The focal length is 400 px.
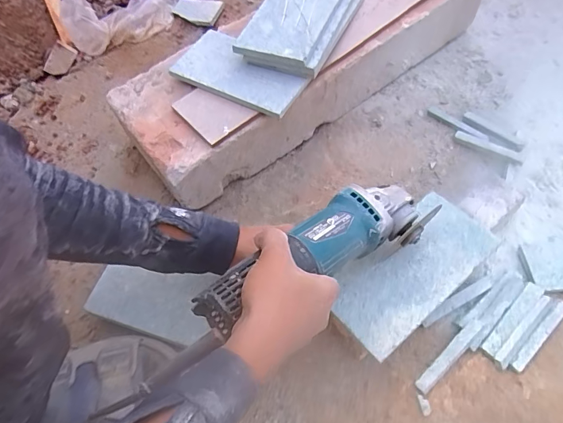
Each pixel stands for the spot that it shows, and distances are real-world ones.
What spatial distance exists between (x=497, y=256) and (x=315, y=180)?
0.260 meters

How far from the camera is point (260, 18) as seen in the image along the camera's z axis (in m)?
0.551

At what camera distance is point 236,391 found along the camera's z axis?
0.246 meters

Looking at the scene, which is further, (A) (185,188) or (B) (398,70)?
(B) (398,70)

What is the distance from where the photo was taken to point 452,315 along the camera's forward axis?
18.58 inches

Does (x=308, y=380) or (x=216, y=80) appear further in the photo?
(x=216, y=80)

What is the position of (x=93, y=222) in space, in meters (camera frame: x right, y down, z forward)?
(-0.177, 0.010, 0.382)

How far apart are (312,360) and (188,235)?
0.661ft

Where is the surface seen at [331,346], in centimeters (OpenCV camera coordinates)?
(5.8, 15.6, 46.9)

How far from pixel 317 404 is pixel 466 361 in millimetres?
172

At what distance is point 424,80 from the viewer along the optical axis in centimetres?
67.6

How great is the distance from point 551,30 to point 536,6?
0.223 feet

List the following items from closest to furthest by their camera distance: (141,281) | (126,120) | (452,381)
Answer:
(452,381) < (141,281) < (126,120)

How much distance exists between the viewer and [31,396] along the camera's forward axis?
9.96 inches

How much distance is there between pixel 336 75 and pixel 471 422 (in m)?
0.449

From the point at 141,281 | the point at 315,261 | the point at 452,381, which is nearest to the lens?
the point at 315,261

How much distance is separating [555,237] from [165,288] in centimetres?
49.4

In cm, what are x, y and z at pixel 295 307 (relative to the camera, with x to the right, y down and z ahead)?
(1.0, 6.9, 28.9)

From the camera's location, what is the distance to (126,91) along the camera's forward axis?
57.3cm

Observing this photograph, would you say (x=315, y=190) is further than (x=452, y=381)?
Yes

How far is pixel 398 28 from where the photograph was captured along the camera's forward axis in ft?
1.923

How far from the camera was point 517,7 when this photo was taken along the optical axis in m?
0.754

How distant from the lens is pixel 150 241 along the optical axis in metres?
0.404
